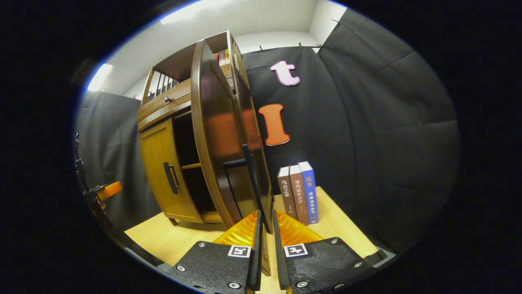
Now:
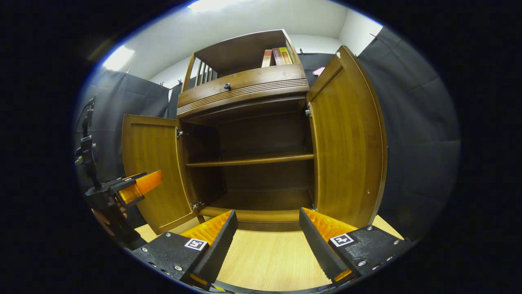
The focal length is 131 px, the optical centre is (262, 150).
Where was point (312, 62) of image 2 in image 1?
[272, 57]
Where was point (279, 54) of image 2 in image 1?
[224, 56]
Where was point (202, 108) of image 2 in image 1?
[152, 121]
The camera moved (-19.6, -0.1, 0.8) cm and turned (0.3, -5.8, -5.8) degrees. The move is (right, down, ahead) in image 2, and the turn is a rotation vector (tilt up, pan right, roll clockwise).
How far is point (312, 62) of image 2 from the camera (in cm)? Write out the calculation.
In image 1: (272, 57)
Lens distortion: too large to triangulate
Estimated depth ≈ 85.5 cm
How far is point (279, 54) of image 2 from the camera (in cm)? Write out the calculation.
In image 1: (224, 56)
Lens distortion: too large to triangulate
Estimated depth ≈ 54.6 cm
